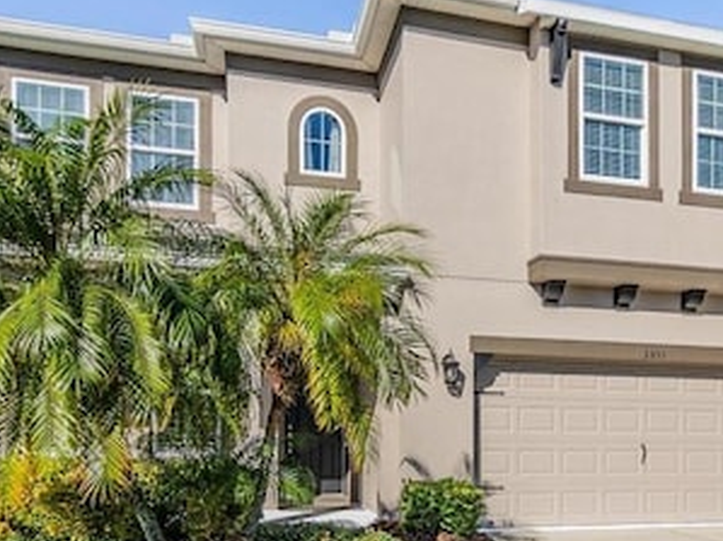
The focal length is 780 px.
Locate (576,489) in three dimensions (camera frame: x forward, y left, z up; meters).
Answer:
(10.68, -3.05, -3.09)

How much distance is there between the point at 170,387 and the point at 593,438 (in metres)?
7.12

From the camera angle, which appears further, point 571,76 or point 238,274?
point 571,76

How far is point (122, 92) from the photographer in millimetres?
6617

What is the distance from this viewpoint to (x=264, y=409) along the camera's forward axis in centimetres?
1078

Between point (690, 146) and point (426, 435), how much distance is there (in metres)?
5.70

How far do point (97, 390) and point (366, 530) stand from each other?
152 inches

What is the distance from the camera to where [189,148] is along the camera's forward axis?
481 inches

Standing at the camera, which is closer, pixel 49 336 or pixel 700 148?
pixel 49 336

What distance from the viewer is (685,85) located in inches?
444

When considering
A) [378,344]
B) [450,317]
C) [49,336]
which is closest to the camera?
[49,336]

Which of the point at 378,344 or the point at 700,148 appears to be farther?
the point at 700,148

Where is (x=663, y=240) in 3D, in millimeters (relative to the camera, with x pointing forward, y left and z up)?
(10982, -4332, 431)

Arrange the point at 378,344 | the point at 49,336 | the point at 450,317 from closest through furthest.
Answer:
the point at 49,336
the point at 378,344
the point at 450,317

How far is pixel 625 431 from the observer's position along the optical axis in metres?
11.0

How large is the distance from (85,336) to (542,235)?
267 inches

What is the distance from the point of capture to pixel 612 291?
1095 cm

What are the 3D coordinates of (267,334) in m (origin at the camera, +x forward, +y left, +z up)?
(6.45, 0.76, -0.53)

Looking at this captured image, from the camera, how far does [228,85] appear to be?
39.5 feet

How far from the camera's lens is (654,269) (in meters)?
10.7

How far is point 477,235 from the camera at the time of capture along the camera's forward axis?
10.7 metres

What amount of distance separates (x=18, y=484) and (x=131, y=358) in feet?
4.00

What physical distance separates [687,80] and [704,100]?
0.40 m
